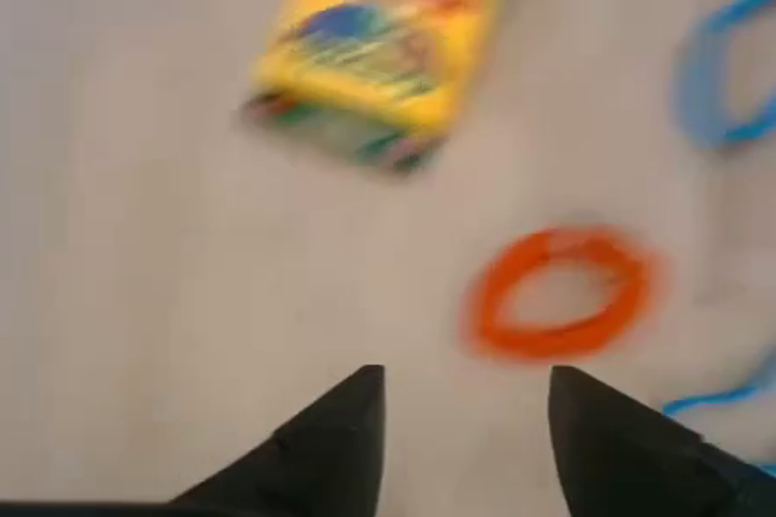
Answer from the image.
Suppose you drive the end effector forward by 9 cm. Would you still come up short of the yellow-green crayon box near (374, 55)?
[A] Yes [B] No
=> [A] Yes
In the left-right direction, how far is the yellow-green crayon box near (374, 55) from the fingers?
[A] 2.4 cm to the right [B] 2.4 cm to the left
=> [B] 2.4 cm to the left
